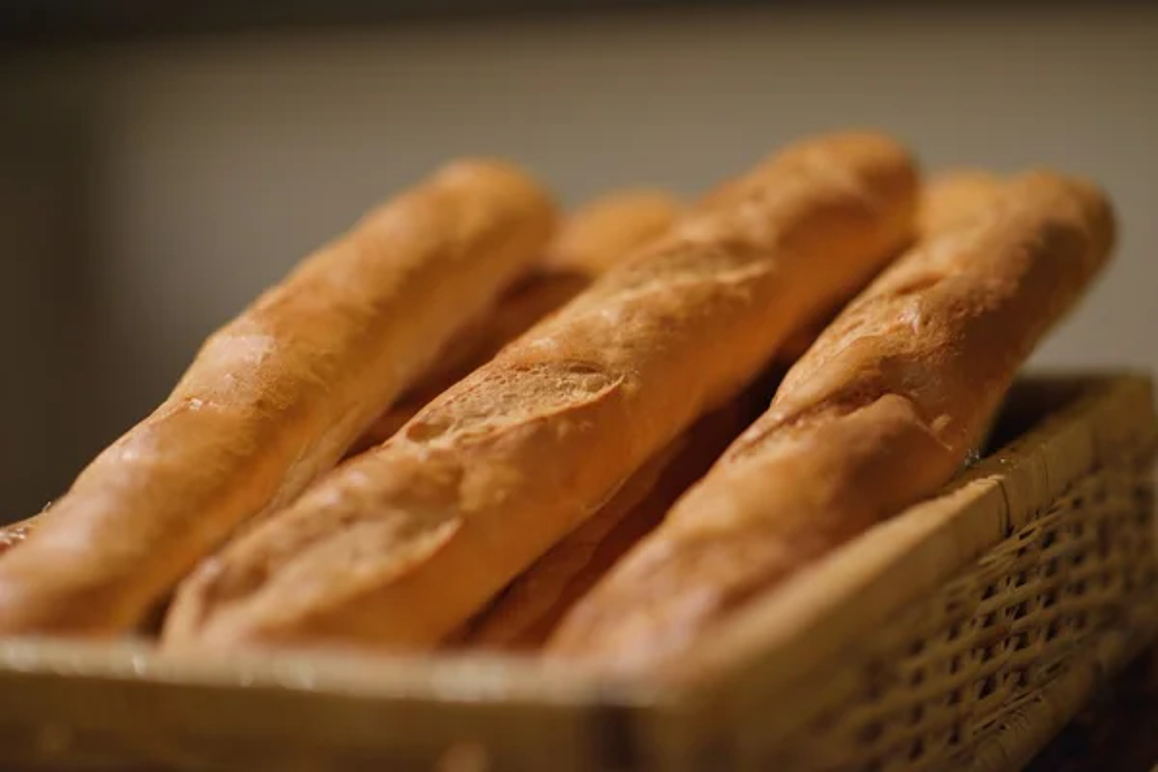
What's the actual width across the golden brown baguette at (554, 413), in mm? About 55 millimeters.
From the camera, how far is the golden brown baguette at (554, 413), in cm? About 77.2 centimeters.
